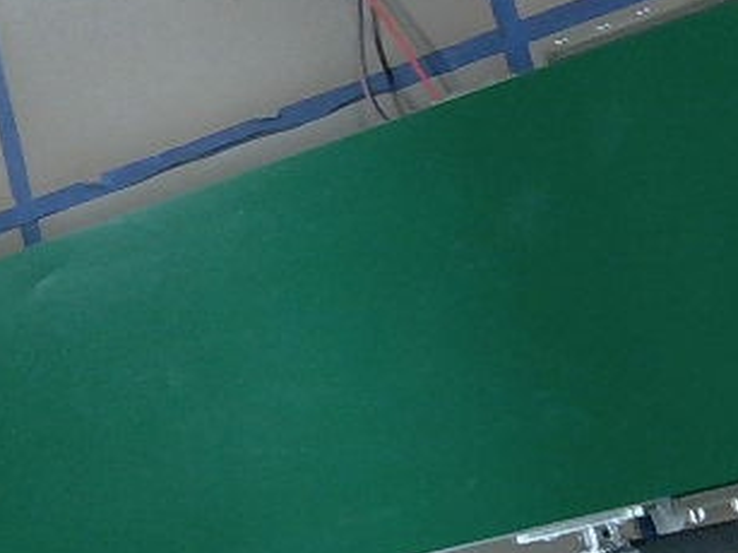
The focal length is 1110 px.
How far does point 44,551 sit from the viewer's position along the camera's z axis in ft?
1.41

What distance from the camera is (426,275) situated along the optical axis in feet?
1.28

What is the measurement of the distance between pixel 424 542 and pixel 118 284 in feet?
0.50

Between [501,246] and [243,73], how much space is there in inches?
6.75

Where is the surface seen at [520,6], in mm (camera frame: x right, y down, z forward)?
(62, -110, 458)

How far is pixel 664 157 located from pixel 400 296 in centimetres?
10.2

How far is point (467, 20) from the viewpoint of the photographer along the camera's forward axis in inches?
18.32

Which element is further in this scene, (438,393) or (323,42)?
(323,42)

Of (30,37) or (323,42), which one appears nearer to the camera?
(323,42)

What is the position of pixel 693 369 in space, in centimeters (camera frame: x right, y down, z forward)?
(10.5, 3.0, 35.4)

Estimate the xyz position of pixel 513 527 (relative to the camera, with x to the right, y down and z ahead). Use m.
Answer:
(0.048, 0.085, 0.368)

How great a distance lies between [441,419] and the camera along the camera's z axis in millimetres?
382

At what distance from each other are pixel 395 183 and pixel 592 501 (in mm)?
130

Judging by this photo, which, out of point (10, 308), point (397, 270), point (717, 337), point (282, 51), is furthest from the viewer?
point (282, 51)

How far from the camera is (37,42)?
0.54 m

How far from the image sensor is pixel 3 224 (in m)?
0.54

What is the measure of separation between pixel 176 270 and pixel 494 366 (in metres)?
0.13

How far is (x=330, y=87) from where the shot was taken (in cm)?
48.4

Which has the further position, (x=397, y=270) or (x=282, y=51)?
(x=282, y=51)

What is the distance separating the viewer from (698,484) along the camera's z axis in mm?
349

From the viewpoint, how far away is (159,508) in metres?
0.41

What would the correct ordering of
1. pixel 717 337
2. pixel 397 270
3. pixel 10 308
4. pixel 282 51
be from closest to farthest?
1. pixel 717 337
2. pixel 397 270
3. pixel 10 308
4. pixel 282 51

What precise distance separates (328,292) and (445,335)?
0.05 meters
